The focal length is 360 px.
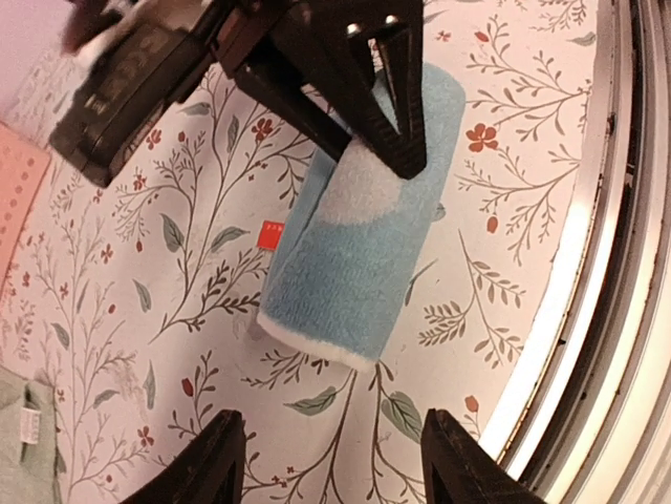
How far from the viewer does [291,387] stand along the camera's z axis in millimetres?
173

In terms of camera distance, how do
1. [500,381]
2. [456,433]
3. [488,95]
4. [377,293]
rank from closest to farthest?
[456,433] < [377,293] < [500,381] < [488,95]

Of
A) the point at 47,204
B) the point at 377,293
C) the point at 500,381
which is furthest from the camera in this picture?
the point at 47,204

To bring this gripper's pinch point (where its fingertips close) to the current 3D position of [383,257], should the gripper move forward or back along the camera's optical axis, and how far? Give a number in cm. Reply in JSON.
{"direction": "forward", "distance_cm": 3.5}

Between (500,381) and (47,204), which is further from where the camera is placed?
(47,204)

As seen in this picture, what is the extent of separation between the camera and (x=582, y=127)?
0.530 ft

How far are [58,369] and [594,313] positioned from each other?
373 millimetres

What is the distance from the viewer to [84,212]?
0.809 feet

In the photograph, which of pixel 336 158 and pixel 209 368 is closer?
pixel 336 158

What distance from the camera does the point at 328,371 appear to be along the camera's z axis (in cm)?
17.0

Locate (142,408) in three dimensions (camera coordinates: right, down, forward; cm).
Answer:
(-12.3, 10.5, 19.3)

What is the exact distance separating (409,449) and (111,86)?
185mm

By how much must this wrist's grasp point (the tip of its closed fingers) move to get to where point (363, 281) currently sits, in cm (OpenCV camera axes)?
(1.1, -3.9, 3.2)

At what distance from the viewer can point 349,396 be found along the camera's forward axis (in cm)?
16.4

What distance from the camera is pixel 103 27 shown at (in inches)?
2.78

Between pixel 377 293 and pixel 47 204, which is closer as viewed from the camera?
pixel 377 293

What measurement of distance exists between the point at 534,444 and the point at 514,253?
98 millimetres

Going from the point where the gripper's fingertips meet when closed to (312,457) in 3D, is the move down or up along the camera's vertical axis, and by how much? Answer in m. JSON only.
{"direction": "down", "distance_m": 0.056}

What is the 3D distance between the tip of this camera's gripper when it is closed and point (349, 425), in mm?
77

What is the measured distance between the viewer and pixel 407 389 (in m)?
0.16

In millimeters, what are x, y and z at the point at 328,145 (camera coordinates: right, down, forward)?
(-2, -44, 150)

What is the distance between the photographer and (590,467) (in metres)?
0.12

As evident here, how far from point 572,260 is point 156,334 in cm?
24.1

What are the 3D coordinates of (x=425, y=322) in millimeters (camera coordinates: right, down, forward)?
(44, 36, 163)

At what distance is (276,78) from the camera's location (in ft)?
0.45

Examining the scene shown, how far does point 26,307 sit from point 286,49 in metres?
0.33

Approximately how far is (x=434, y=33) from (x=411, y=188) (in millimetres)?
136
